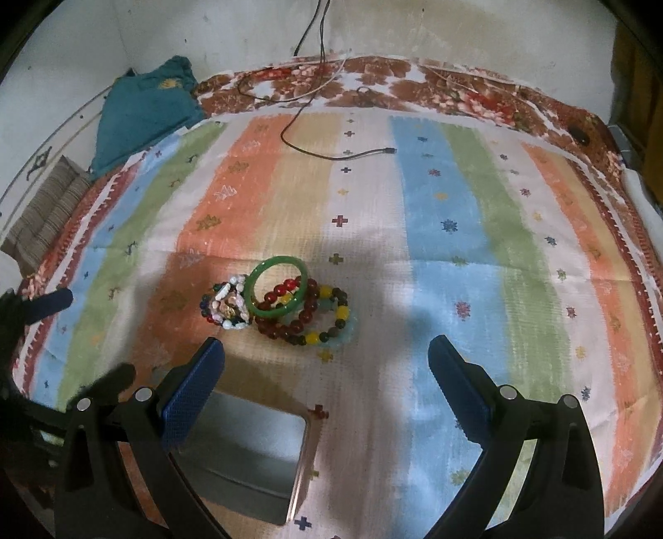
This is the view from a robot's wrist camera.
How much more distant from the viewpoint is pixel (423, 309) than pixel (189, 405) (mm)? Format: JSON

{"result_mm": 175}

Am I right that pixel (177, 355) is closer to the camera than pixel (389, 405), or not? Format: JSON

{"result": false}

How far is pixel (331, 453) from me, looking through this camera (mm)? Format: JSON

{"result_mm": 181}

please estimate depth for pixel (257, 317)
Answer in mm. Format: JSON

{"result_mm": 255}

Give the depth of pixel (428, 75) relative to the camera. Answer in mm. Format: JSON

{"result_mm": 553}

